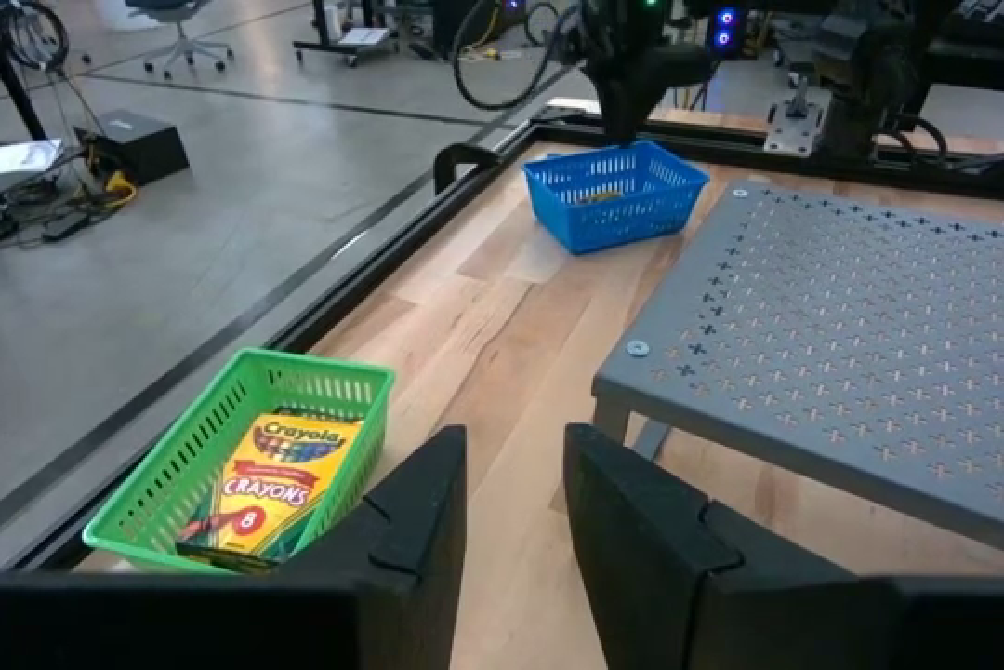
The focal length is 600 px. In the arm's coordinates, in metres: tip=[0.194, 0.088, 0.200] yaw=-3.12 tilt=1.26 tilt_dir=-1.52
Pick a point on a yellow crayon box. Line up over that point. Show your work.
Yellow crayon box: pixel (272, 475)
Going straight down, the gripper lands at: (523, 660)
Gap right in the image ≈ -0.134 m
Gap up in the image ≈ 0.150 m
Image right, in the arm's axes = (cos(yaw), sin(yaw)) = (cos(-3.12), sin(-3.12)) = (-1.000, -0.022)
Image up, in the arm's axes = (-sin(yaw), cos(yaw)) = (0.022, -1.000)
Move = gap right × image right + gap up × image up = -0.134 × (-1.000, -0.022) + 0.150 × (0.022, -1.000) = (0.137, -0.147) m
Target = tip + move = (0.194, 0.088) + (0.137, -0.147) = (0.331, -0.059) m
Length of the move = √(0.137² + (-0.147)²) = 0.201 m
Lined up to begin with (within 0.02 m)? 0.201 ≥ 0.02, so no
